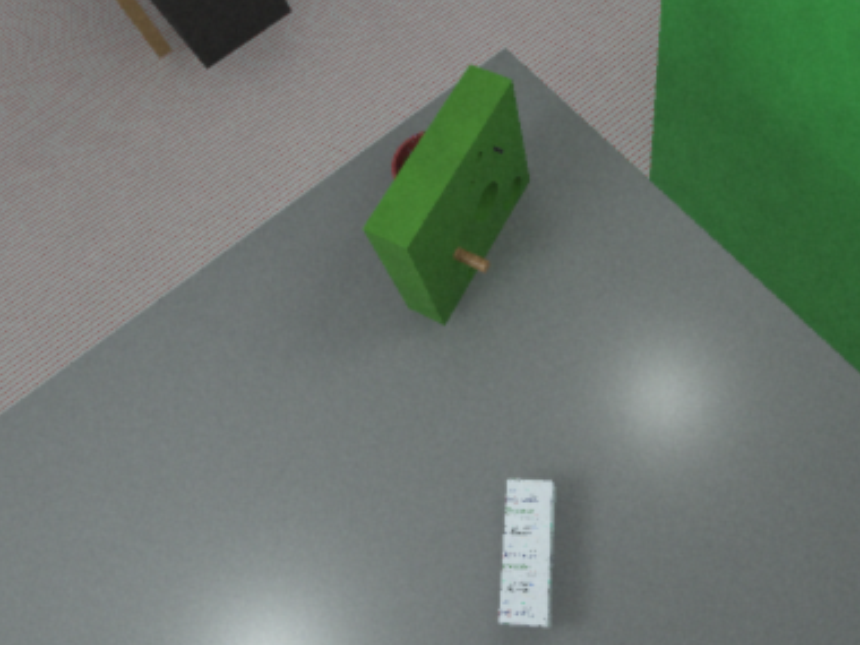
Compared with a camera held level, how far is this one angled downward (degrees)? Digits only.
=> 66
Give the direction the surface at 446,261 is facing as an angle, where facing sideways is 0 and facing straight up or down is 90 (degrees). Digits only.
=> 1
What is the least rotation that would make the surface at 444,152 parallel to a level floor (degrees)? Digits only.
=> 0
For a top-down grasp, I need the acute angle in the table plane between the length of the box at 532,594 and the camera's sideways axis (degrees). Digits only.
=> 84
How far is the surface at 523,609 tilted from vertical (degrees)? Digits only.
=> 90
